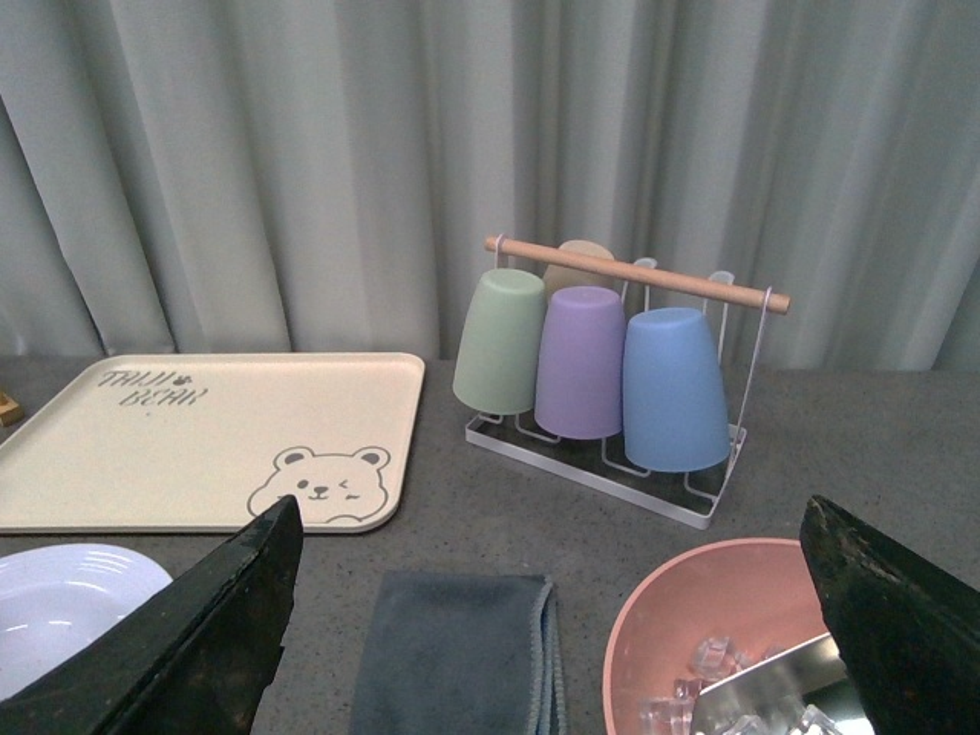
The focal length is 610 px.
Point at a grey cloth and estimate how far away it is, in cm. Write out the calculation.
Location: (452, 651)
Edges: (362, 653), (559, 653)
Size in pixels = 559 - 362 = 197 px
Actual size ~ 12.2 cm
Distance from the camera = focal length * actual size / size in pixels = 610 * 12.2 / 197 = 37.8 cm
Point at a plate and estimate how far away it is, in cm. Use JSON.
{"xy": [62, 588], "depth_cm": 41.8}
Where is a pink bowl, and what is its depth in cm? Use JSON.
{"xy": [720, 627], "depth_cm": 33.8}
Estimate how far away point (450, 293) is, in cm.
70.0
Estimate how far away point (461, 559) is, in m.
0.454
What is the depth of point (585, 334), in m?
0.455
